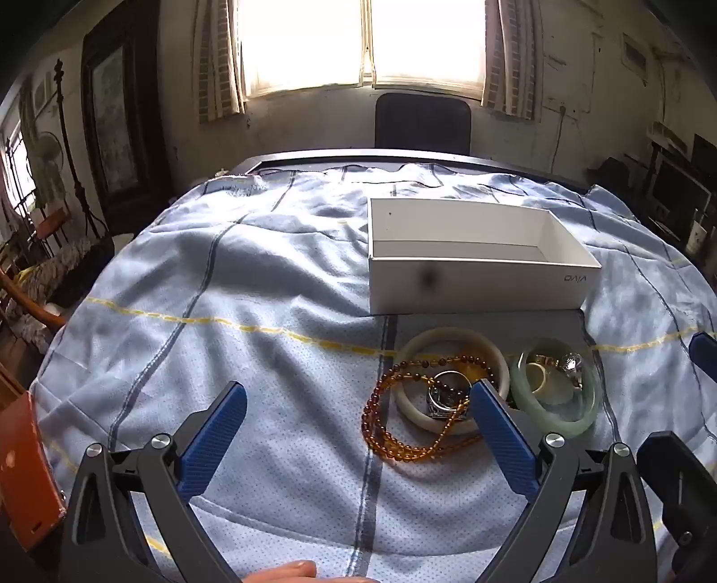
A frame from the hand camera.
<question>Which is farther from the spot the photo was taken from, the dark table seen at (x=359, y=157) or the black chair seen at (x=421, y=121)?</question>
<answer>It would be the black chair.</answer>
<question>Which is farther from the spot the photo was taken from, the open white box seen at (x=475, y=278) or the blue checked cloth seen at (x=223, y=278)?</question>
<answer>It would be the blue checked cloth.</answer>
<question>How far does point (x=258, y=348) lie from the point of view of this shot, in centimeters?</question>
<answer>That's 16.8 cm.</answer>
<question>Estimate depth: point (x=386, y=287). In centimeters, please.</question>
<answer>Maybe 17.2 cm.</answer>
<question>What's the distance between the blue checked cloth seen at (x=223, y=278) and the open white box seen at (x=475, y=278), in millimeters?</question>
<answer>198 mm or so.</answer>
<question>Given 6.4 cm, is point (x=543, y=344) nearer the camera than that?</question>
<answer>no</answer>
